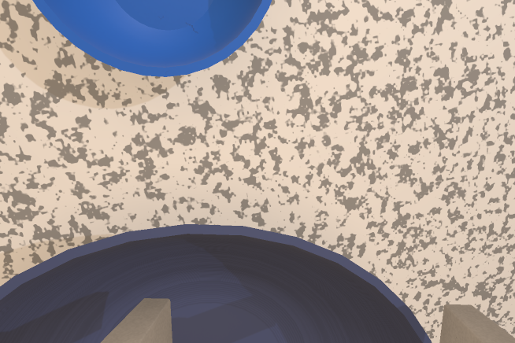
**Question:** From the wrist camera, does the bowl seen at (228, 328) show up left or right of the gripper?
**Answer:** left

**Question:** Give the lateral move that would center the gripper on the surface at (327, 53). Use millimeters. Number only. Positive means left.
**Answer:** -13

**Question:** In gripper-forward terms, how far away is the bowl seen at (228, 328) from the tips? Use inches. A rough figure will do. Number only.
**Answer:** 2

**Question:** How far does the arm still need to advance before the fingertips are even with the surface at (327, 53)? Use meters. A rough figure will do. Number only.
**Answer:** 0.06

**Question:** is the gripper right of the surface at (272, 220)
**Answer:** Yes

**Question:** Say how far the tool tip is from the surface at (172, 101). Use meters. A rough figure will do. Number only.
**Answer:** 0.11

